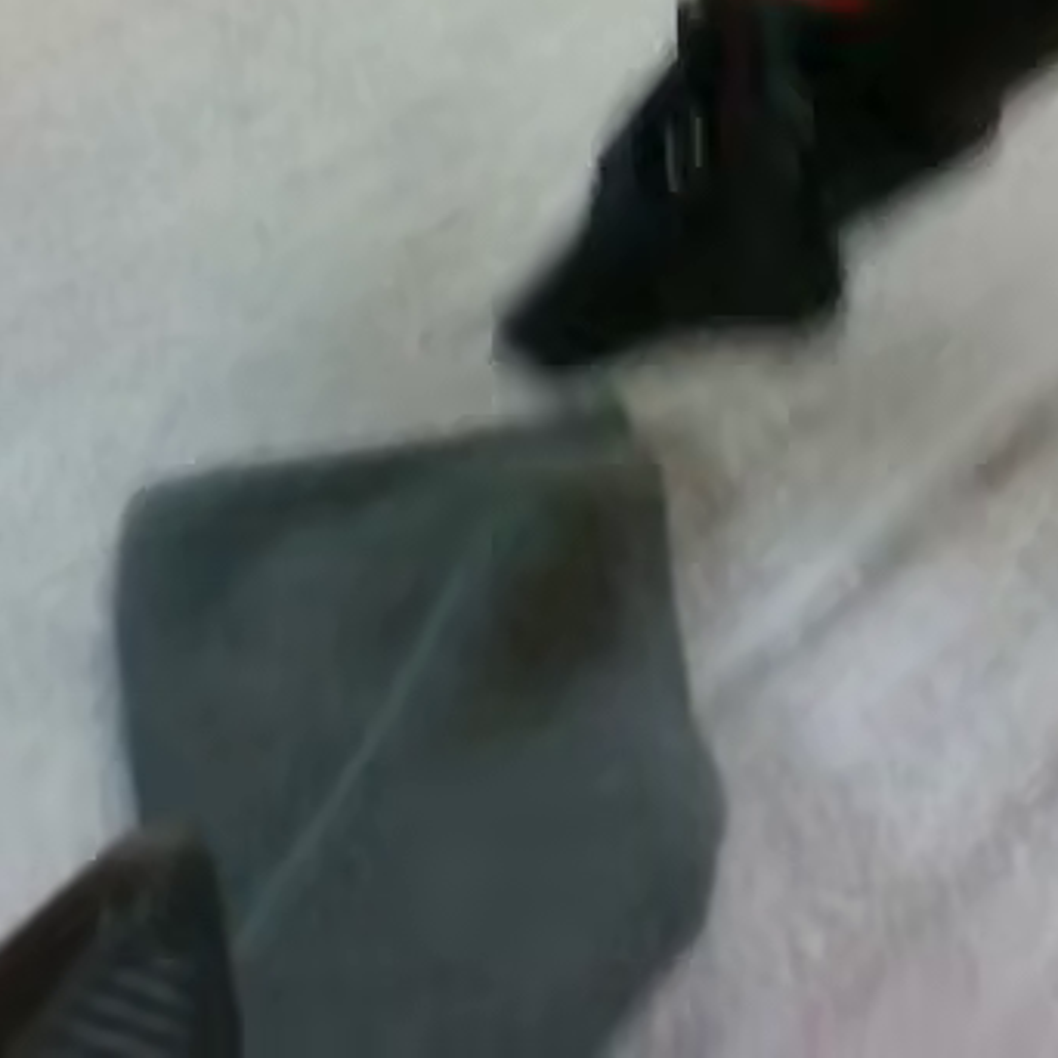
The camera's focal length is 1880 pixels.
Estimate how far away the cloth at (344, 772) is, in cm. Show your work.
Real size ≈ 12.8 cm
Edges: (139, 805), (692, 718)
Apparent size = √((692 - 139)² + (805 - 718)²) = 560 px
Distance from the camera = focal length · real size / apparent size = 1880 · 12.8 / 560 = 43.0 cm
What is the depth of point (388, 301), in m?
0.531
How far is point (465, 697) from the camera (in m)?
0.447
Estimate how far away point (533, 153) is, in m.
0.575
